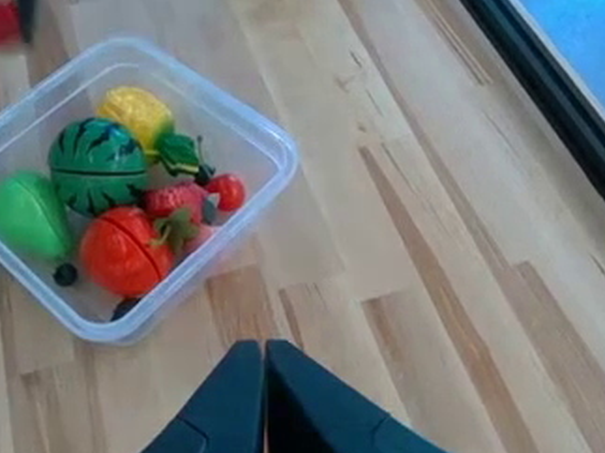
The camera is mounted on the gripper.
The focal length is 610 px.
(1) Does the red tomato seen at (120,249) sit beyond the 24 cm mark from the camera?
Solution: yes
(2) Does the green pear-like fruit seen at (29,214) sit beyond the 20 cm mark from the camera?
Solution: yes
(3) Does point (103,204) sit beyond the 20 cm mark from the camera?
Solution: yes
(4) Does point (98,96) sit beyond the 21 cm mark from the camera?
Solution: yes
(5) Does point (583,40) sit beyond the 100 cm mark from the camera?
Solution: yes
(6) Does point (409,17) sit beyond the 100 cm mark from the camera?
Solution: no
